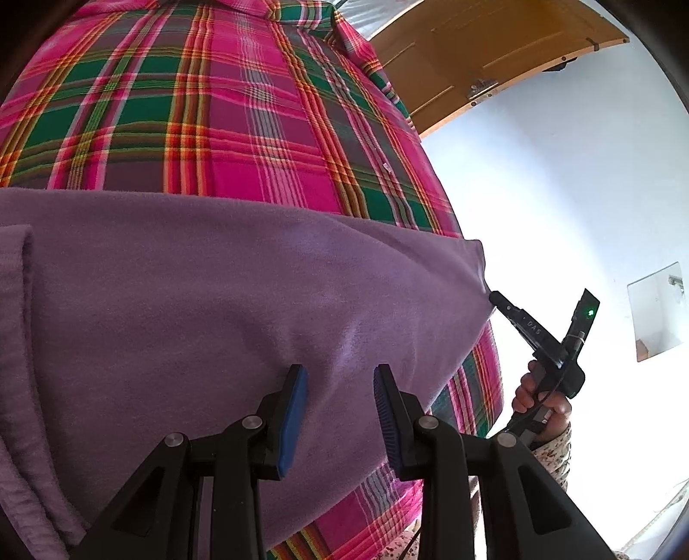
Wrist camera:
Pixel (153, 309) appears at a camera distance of 8.5 cm.
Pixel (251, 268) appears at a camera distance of 12.1 cm.
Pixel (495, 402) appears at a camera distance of 29.0 cm.
